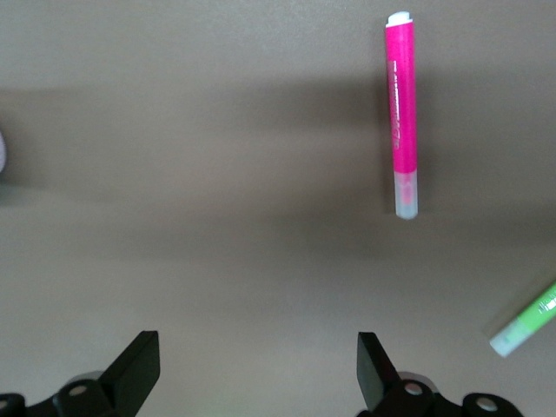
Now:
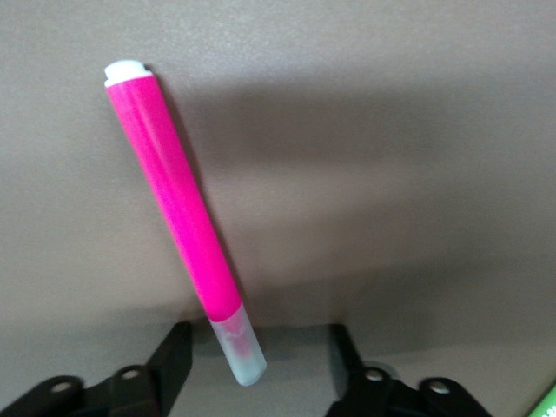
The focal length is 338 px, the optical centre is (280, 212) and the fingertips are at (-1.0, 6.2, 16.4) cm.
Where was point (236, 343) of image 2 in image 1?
[406, 192]
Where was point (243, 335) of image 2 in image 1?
[411, 187]
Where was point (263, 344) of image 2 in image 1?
[418, 200]
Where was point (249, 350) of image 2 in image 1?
[412, 198]
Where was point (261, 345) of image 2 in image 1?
[417, 199]
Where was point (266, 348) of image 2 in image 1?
[418, 202]
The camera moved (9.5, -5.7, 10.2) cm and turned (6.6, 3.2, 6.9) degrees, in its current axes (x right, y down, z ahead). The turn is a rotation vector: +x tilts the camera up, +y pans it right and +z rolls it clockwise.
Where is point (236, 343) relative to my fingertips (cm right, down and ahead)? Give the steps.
In image 1: (406, 192)
Lens distortion: small
Corrected for the turn = (406, 192) rotated by (-6.6, -3.2, -6.9) degrees = (384, 217)
Disparity in x = 384 − 236 = 148 px
Pixels from centre = 384 − 280 = 104 px
Depth = (focal length × move right − pixels from centre × move ahead) ÷ disparity = (338 × 9.5 − 104 × 10.2) ÷ 148 = (3211 − 1060.8) ÷ 148 = 2150.2 ÷ 148 = 14.5 cm
Right of the camera = (x − centre x) × depth ÷ focal length = (236 − 280) × 14.5 ÷ 338 = -1.9 cm
Down from the camera = (y − centre y) × depth ÷ focal length = (343 − 212) × 14.5 ÷ 338 = 5.6 cm
From the fingertips = (right, down, depth) − fingertips = (-1.9, 5.6, 14.5) − (-1.0, 6.2, 16.4) = (-0.9, -0.6, -1.9) cm
Between the fingers? yes
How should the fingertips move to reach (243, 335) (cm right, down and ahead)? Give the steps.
In image 1: (411, 187)
Lens distortion: small
Corrected for the turn = (411, 187) rotated by (-6.6, -3.2, -6.9) degrees = (388, 212)
Disparity in x = 388 − 243 = 145 px
Pixels from centre = 388 − 280 = 108 px
Depth = (focal length × move right − pixels from centre × move ahead) ÷ disparity = (338 × 9.5 − 108 × 10.2) ÷ 145 = (3211 − 1101.6) ÷ 145 = 2109.4 ÷ 145 = 14.5 cm
Right of the camera = (x − centre x) × depth ÷ focal length = (243 − 280) × 14.5 ÷ 338 = -1.6 cm
Down from the camera = (y − centre y) × depth ÷ focal length = (335 − 212) × 14.5 ÷ 338 = 5.3 cm
From the fingertips = (right, down, depth) − fingertips = (-1.6, 5.3, 14.5) − (-1.0, 6.2, 16.4) = (-0.6, -0.9, -1.9) cm
Between the fingers? maybe
